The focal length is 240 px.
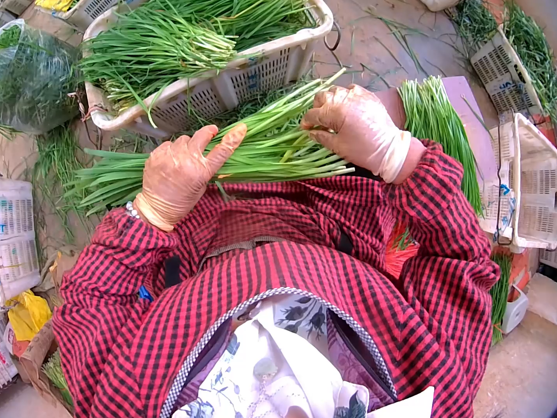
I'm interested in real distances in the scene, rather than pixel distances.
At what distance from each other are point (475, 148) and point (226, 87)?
0.764 meters

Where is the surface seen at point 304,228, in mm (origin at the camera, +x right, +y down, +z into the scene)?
(46, 35, 419)

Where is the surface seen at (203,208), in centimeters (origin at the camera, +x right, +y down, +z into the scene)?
(-15.7, 0.0, 48.7)

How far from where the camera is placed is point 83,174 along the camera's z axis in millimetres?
290

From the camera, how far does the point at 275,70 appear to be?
2.001 feet

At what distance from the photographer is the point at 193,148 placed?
266 millimetres

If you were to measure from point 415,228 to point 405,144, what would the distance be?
0.388 ft

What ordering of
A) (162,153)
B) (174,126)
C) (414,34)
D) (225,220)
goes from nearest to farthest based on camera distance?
(162,153), (225,220), (174,126), (414,34)

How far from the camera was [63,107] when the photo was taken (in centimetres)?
63.4

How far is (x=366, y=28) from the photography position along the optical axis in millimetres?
764

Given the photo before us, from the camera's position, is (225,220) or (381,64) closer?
(225,220)

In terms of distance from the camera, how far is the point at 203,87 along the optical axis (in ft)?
1.751

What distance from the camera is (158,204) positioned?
0.902 ft

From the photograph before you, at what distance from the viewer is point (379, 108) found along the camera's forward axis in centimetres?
24.8

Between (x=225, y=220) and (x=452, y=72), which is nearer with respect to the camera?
(x=225, y=220)

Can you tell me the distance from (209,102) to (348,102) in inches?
20.52

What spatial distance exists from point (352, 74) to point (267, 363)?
951 millimetres

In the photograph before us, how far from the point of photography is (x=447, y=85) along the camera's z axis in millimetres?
522

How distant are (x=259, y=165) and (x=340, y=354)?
234mm

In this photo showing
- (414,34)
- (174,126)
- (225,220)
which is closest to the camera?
(225,220)

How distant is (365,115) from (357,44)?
0.824 metres

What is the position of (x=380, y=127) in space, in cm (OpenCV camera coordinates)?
(11.6, -8.8, 23.9)

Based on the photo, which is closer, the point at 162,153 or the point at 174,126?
the point at 162,153
